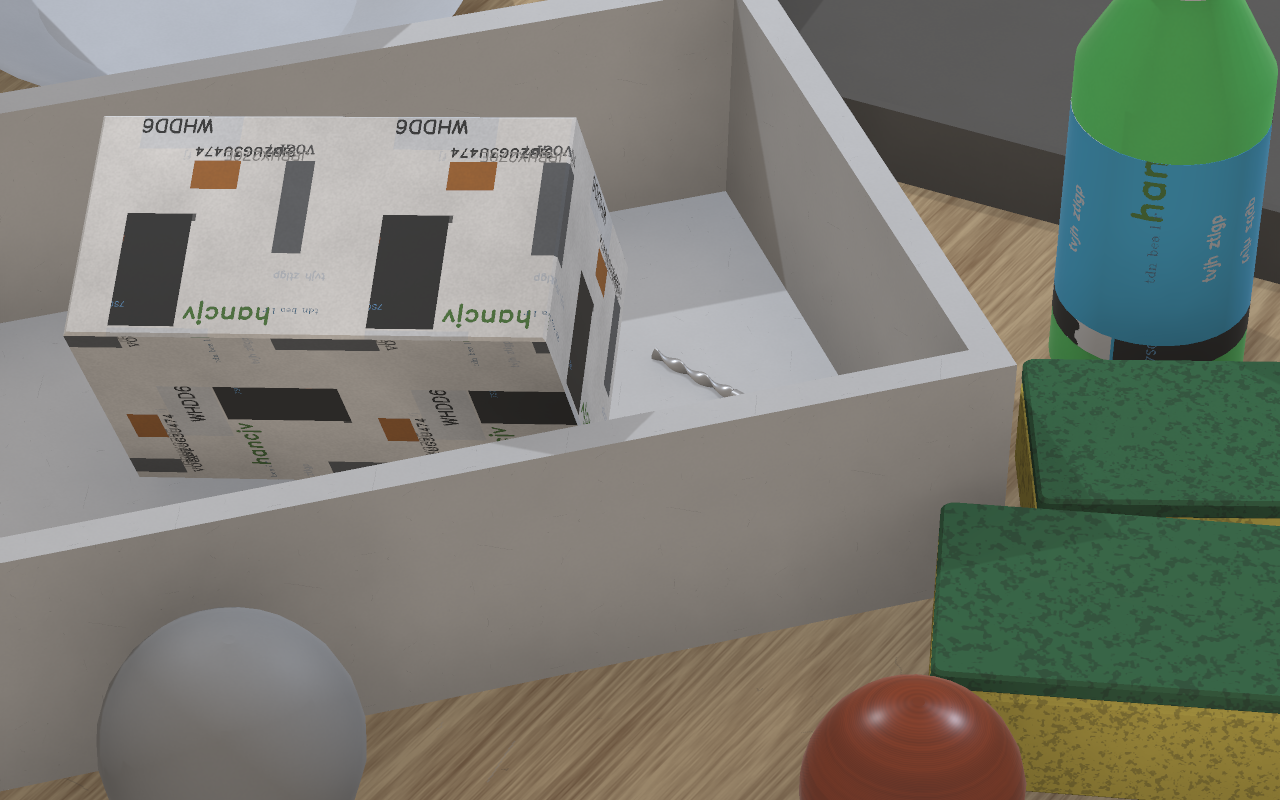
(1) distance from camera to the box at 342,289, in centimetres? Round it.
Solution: 135
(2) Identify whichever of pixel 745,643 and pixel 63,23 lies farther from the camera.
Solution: pixel 63,23
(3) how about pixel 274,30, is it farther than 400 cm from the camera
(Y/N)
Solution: N.
